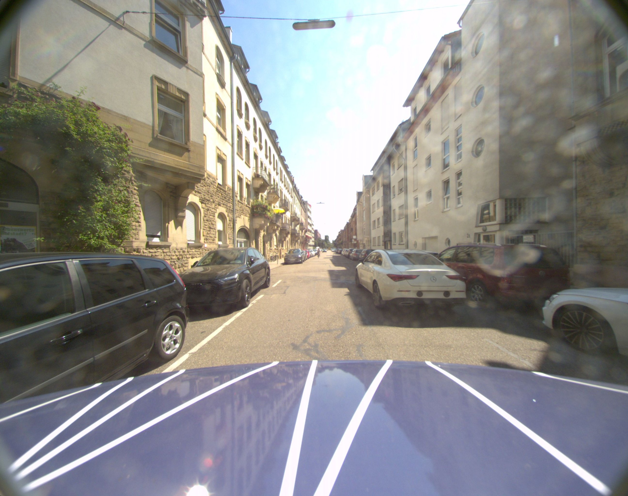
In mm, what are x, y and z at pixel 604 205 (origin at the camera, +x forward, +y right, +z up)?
(6664, 8736, 1359)

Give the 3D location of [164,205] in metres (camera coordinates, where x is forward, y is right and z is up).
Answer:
(9.20, -6.30, 1.85)

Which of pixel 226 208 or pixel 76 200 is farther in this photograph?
pixel 226 208

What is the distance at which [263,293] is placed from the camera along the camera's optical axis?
8179 mm

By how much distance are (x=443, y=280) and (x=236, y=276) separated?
475 centimetres

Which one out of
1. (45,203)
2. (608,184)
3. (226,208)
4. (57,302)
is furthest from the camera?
(226,208)

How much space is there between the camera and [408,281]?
14.5 feet

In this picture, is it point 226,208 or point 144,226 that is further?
point 226,208

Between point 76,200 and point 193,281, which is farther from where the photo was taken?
point 76,200

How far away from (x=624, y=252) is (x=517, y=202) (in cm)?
496

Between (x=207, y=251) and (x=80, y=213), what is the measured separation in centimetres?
649

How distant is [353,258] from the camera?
27522 mm

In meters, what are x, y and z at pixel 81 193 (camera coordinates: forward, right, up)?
(6.28, -6.65, 1.63)

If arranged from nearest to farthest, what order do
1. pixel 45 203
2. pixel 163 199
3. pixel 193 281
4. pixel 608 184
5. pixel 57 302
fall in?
pixel 57 302 < pixel 193 281 < pixel 45 203 < pixel 608 184 < pixel 163 199

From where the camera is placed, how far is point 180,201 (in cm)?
960

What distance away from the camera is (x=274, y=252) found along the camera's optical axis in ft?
94.0

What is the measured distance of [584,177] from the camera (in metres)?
7.11

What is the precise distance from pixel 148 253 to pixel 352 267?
13422 millimetres

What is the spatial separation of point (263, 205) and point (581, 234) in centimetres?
1937

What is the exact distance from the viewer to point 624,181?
6.20 meters

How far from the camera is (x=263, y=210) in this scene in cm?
2081

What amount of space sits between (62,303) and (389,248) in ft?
95.9

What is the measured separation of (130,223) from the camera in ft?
24.4
